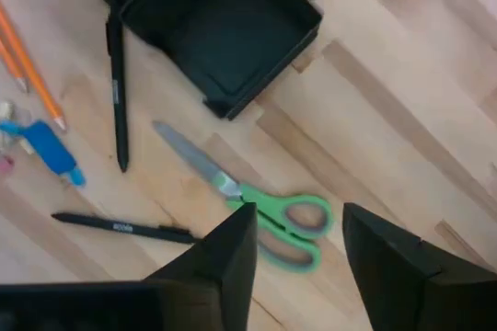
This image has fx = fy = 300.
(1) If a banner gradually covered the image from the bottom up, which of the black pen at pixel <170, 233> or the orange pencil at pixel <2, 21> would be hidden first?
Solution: The black pen
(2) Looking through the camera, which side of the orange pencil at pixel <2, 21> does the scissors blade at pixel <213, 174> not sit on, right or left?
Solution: Left
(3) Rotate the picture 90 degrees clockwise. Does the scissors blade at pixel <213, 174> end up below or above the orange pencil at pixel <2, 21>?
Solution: Below
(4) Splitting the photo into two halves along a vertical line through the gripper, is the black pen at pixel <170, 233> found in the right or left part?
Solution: Left
